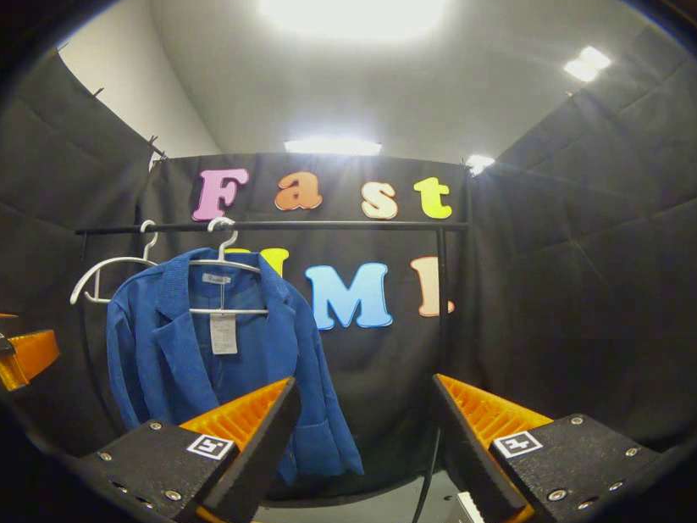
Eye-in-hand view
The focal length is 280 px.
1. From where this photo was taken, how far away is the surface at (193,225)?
424 millimeters
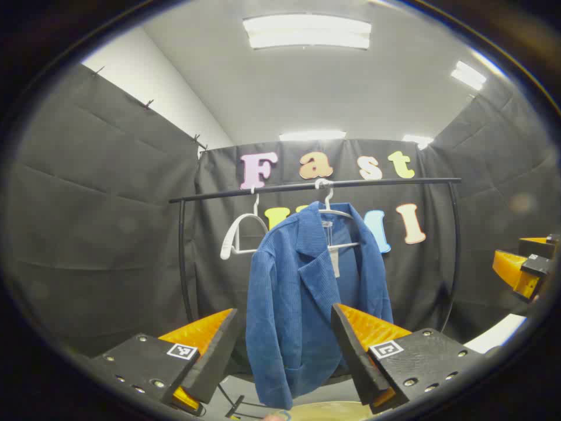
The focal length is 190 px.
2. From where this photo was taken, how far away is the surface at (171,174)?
1129 millimeters
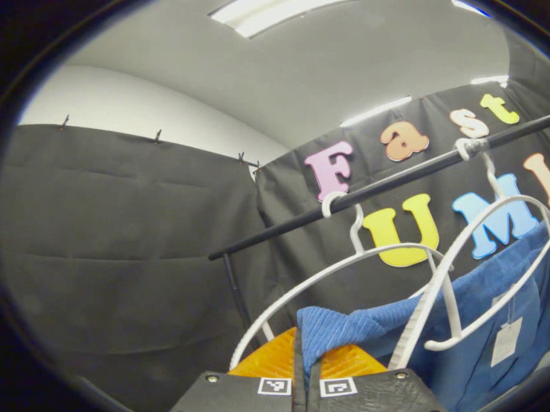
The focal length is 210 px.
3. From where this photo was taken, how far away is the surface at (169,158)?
1046 millimeters
